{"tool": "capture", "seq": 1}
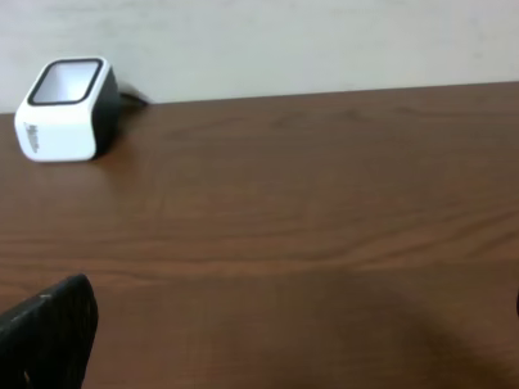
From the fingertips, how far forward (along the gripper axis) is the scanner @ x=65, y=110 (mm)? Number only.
357

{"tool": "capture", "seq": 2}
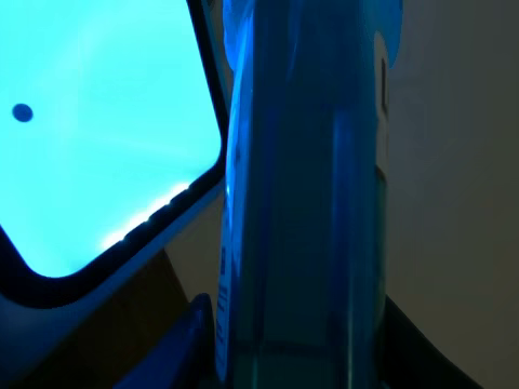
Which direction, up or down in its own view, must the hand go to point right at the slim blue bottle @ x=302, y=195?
up

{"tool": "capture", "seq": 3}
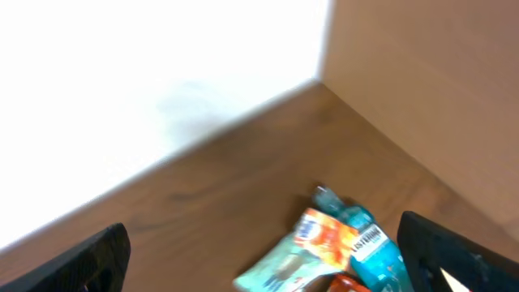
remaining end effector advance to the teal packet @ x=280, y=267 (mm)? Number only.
184

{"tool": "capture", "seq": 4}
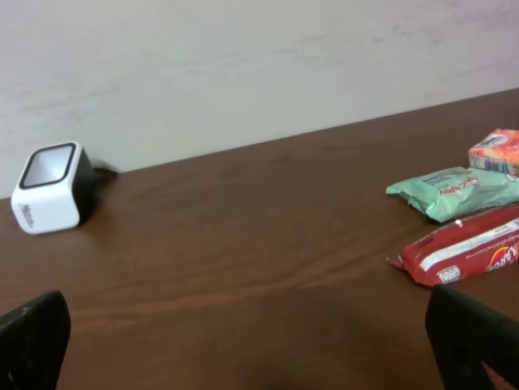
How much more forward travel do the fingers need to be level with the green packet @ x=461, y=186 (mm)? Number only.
252

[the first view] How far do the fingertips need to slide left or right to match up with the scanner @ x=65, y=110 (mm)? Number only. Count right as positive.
-256

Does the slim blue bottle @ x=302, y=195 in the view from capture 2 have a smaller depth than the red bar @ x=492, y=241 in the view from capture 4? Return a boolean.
true

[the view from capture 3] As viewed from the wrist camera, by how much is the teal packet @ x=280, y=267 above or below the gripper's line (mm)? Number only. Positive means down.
+228

